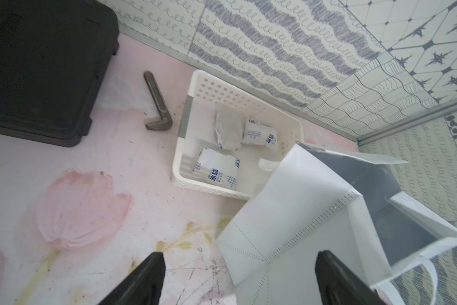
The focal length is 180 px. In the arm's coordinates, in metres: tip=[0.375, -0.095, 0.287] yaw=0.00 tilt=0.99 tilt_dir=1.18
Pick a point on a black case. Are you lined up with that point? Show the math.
Black case: at (40, 70)
Spot straight below the gripper: (159, 250)
Offset right in the picture ≈ -0.192 m
Offset up in the picture ≈ 0.202 m
Picture right, in the arm's axes = (cos(yaw), sin(yaw)) = (cos(0.00), sin(0.00)) = (1.000, 0.000)
Picture up, in the arm's axes = (-sin(yaw), cos(yaw)) = (0.000, 1.000)
Move = offset right × picture right + offset up × picture up = -0.192 × (1.000, 0.000) + 0.202 × (0.000, 1.000) = (-0.192, 0.202) m
New position = tip + move = (0.375, -0.095) + (-0.192, 0.202) = (0.183, 0.107) m
Length of the move = √((-0.192)² + 0.202²) = 0.279 m
Lined up (within 0.02 m)? 0.279 ≥ 0.02, so no
